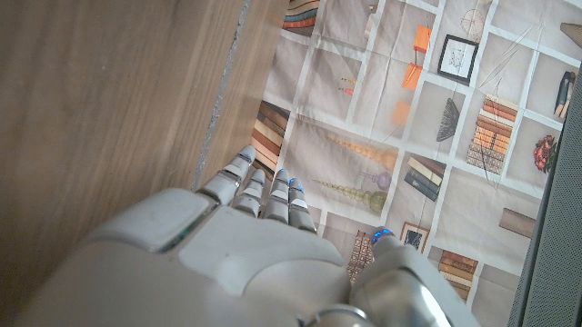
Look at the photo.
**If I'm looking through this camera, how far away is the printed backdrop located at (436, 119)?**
55.6 cm.

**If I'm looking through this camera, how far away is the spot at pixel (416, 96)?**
55.3 cm.

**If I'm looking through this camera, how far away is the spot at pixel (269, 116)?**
54.3 cm.

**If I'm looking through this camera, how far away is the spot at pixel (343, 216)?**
55.4 cm.

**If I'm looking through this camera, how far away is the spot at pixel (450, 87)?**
55.5 cm.

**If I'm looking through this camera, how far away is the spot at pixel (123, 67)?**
12.5 cm.

